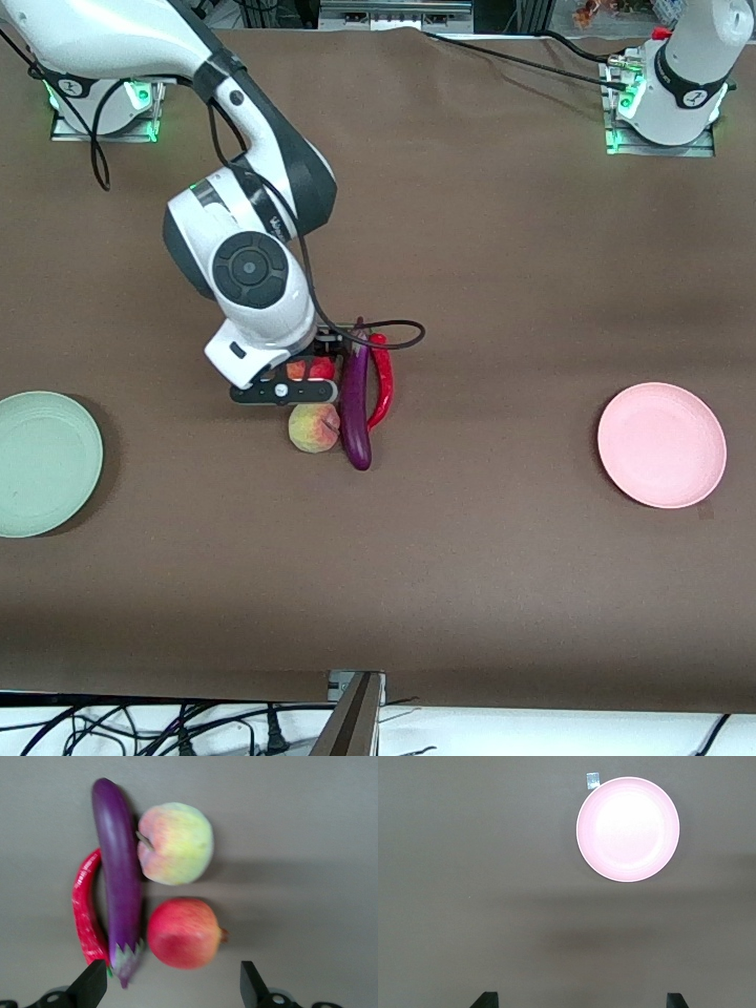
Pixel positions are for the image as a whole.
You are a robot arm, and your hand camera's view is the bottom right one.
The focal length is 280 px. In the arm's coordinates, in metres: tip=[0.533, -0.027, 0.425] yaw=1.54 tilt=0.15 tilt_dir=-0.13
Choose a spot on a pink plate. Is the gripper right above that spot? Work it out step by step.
Pink plate: pixel (628, 828)
Where the gripper would land: (599, 873)
Offset right in the picture: about 0.058 m
Offset up in the picture: about 0.088 m
Picture right, in the arm's axes = (cos(yaw), sin(yaw)) = (cos(1.54), sin(1.54)) = (0.031, 1.000)
Picture up, in the arm's axes = (-sin(yaw), cos(yaw)) = (-1.000, 0.031)
Move = offset right * picture right + offset up * picture up = 0.058 * (0.031, 1.000) + 0.088 * (-1.000, 0.031) = (-0.086, 0.061) m
New position = tip + move = (0.533, -0.027) + (-0.086, 0.061) = (0.447, 0.034) m
Length of the move = sqrt((-0.086)^2 + 0.061^2) = 0.105 m
Lined up (within 0.02 m)? 0.105 >= 0.02, so no
